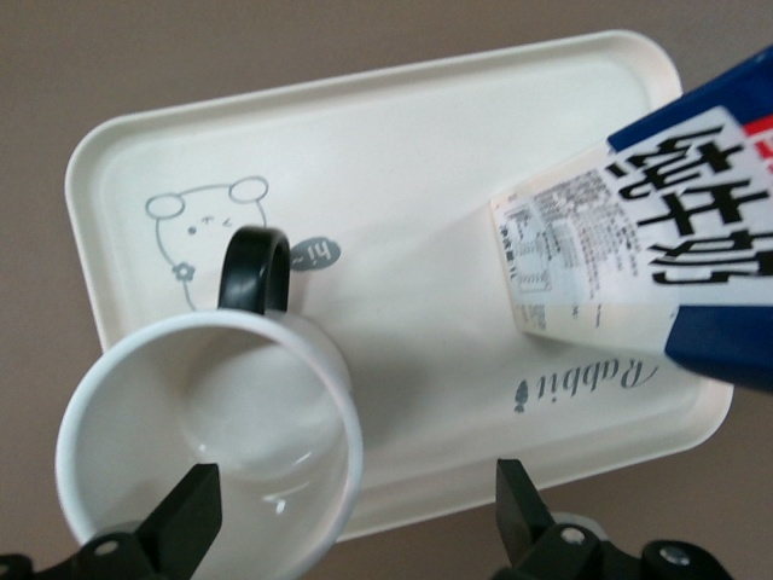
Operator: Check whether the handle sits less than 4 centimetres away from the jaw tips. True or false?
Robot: false
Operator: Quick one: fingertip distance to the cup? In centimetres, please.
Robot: 9.4
